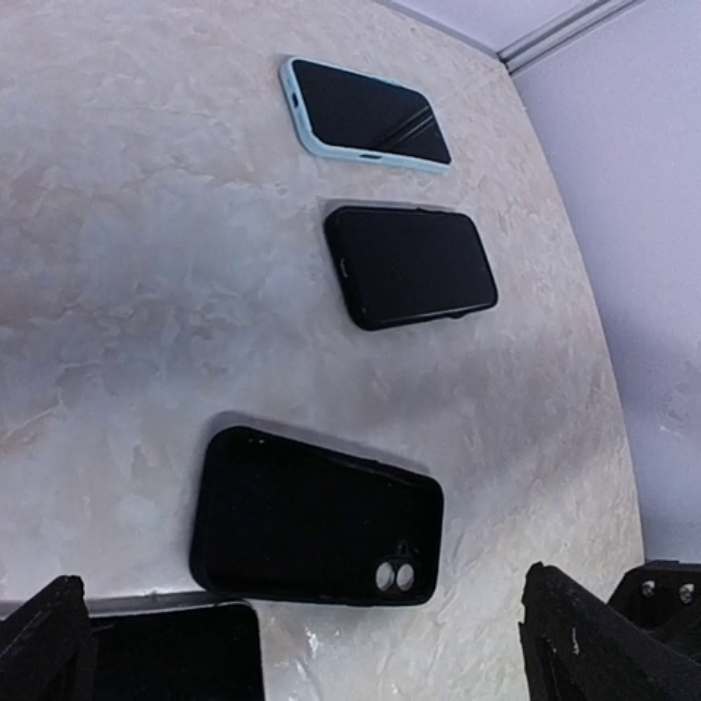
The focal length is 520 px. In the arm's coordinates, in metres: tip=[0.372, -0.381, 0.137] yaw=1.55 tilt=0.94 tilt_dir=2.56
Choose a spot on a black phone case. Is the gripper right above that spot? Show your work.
Black phone case: at (364, 320)
Going straight down, the gripper lands at: (124, 552)
Error right in the image ≈ 0.127 m
Error up in the image ≈ 0.121 m
Image right, in the arm's axes = (cos(yaw), sin(yaw)) = (cos(1.55), sin(1.55)) = (0.021, 1.000)
Image up, in the arm's axes = (-sin(yaw), cos(yaw)) = (-1.000, 0.021)
Move = error right × image right + error up × image up = 0.127 × (0.021, 1.000) + 0.121 × (-1.000, 0.021) = (-0.118, 0.130) m
Goal = tip + move = (0.372, -0.381) + (-0.118, 0.130) = (0.254, -0.251) m
Distance to move = √((-0.118)² + 0.130²) = 0.176 m
Lined up (within 0.02 m)? 0.176 ≥ 0.02, so no
